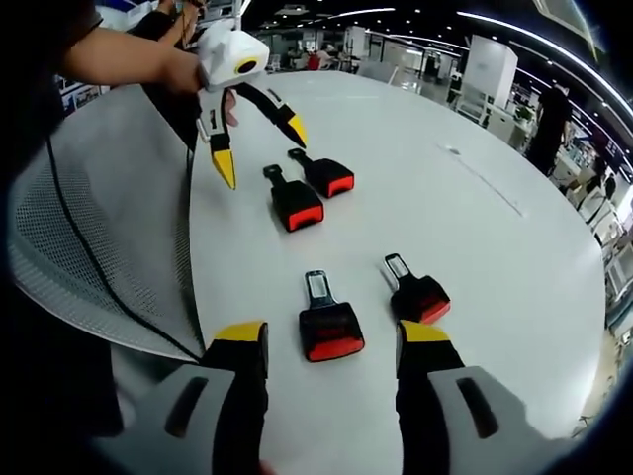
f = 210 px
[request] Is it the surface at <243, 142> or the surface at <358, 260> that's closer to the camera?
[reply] The surface at <358, 260>
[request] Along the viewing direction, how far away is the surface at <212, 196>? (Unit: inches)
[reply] 12.0 inches
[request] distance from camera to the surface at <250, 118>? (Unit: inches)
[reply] 21.9 inches
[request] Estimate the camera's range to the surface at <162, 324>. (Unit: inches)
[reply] 5.7 inches
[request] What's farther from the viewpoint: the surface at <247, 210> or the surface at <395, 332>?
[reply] The surface at <247, 210>
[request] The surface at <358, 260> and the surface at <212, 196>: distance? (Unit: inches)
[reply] 9.8 inches
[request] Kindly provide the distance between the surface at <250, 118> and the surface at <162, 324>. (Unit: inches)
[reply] 24.4 inches
